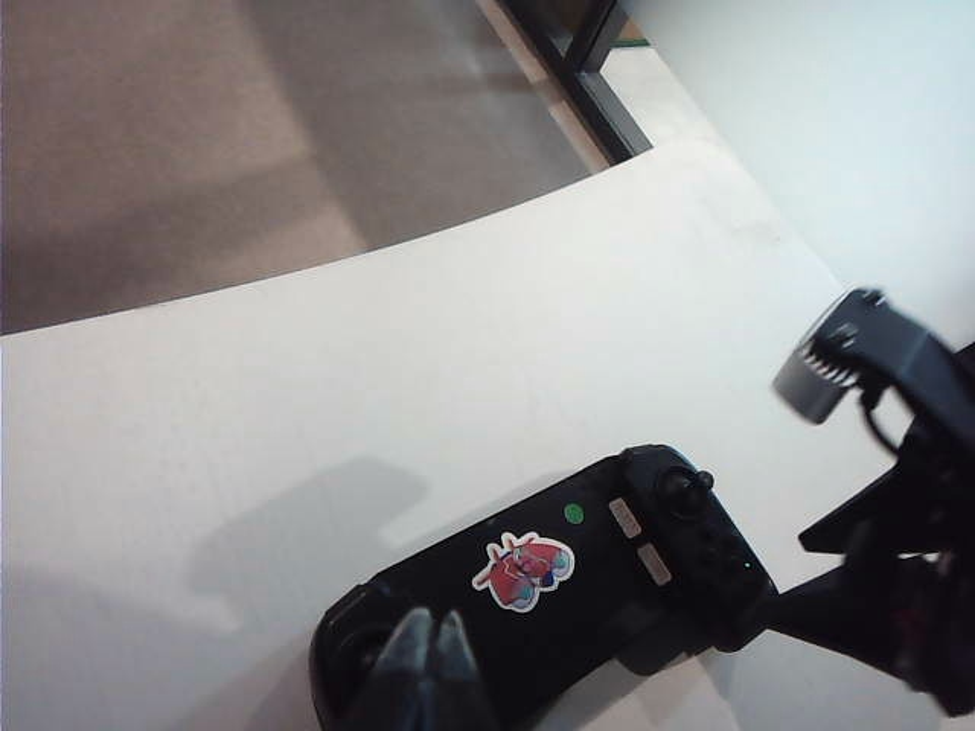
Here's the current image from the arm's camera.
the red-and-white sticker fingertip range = 22.5 cm.
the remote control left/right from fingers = 2.9 cm right.
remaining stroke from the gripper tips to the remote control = 15.1 cm.
